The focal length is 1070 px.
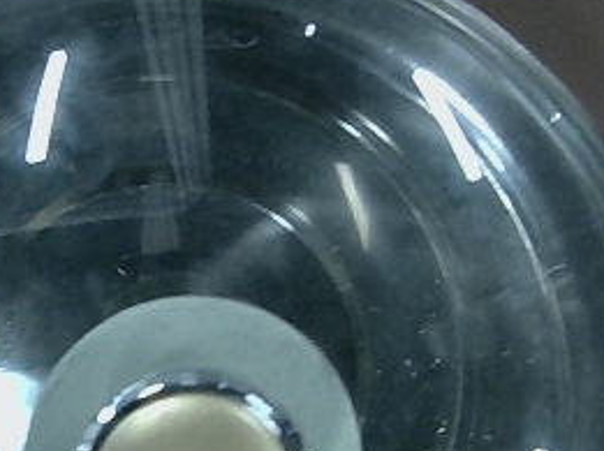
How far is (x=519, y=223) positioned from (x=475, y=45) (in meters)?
0.046

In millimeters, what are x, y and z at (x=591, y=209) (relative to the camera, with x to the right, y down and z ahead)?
(71, -4, 271)

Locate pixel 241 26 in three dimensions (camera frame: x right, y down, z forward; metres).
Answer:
(-0.015, -0.049, 0.265)

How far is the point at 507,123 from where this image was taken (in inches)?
10.53

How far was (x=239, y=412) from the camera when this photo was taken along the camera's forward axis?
0.193 metres

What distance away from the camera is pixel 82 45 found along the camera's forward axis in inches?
10.30

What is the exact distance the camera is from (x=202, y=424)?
0.630ft

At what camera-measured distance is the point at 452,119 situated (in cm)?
26.9

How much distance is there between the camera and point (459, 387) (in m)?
0.287

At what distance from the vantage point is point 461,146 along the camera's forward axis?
271mm

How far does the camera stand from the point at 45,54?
260 millimetres

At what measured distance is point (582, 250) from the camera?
273mm

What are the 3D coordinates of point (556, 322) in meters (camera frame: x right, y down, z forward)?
(0.064, 0.025, 0.276)
